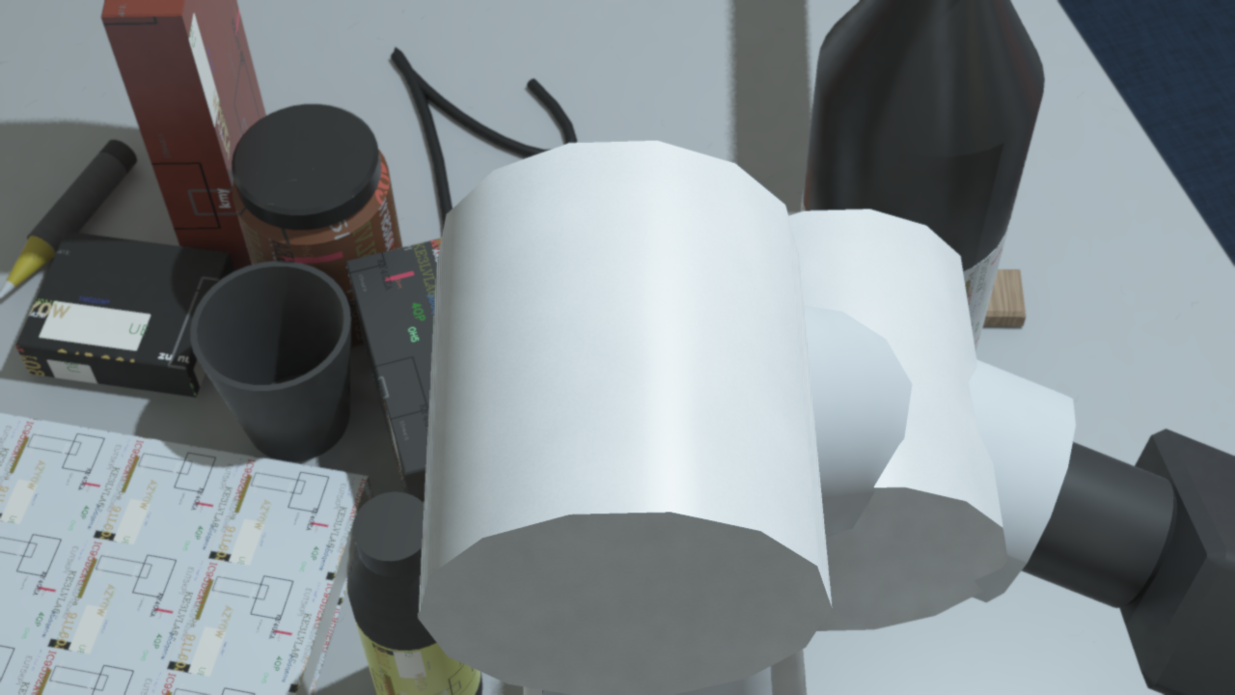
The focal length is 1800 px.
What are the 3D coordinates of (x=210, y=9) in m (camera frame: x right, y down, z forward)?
(-0.191, -0.159, 0.847)

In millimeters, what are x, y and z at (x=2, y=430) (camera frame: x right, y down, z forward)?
(-293, 39, 858)

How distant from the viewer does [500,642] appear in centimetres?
45.9

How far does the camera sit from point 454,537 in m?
0.425

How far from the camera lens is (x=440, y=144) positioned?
0.991 metres

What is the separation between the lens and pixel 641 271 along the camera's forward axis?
17.49 inches

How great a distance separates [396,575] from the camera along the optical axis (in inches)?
27.01

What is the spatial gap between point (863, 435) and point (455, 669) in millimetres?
281

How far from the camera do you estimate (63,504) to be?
83.4 centimetres

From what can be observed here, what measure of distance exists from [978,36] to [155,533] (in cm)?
43.0

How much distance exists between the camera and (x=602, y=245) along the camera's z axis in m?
0.449

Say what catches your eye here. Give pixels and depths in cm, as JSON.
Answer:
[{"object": "jar", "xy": [315, 193], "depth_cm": 82.7}, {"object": "cup", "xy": [277, 346], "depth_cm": 88.2}]

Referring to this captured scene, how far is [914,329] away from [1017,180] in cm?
14.9

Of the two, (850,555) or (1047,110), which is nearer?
(850,555)

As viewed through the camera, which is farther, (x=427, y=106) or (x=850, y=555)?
(x=427, y=106)

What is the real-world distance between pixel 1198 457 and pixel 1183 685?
3.95 inches

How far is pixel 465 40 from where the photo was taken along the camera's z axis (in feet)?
3.399

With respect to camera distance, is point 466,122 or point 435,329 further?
point 466,122
